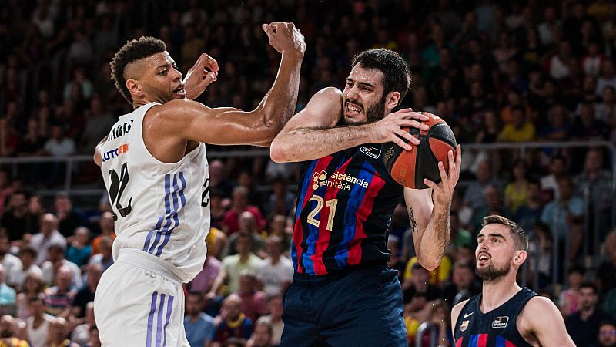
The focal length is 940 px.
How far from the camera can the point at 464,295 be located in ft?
34.6

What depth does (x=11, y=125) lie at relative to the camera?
56.0ft

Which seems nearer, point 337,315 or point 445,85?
point 337,315

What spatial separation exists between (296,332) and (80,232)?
936cm

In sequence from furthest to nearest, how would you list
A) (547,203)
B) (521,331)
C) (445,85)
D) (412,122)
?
1. (445,85)
2. (547,203)
3. (521,331)
4. (412,122)

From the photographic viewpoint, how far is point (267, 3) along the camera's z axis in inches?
694

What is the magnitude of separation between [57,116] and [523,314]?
488 inches

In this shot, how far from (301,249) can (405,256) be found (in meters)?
6.66

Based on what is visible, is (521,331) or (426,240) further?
(521,331)

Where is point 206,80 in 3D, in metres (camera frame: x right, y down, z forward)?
(-0.70, -0.64, 6.48)

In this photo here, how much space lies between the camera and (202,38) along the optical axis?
17.5 metres

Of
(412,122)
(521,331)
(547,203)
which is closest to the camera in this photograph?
(412,122)

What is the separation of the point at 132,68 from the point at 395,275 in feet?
6.64

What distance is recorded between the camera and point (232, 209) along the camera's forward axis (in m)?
13.6

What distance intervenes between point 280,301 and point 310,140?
6601 millimetres

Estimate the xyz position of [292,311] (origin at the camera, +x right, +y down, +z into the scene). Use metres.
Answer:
(-0.09, 0.78, 5.33)

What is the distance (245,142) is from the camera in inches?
209

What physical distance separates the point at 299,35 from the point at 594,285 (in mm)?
6399

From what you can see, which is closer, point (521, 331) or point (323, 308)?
point (323, 308)

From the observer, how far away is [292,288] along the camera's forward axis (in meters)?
5.46

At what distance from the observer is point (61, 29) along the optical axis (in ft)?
63.2

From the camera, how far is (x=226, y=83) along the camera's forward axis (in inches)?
639

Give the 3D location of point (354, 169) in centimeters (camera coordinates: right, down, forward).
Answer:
(27, -2, 539)
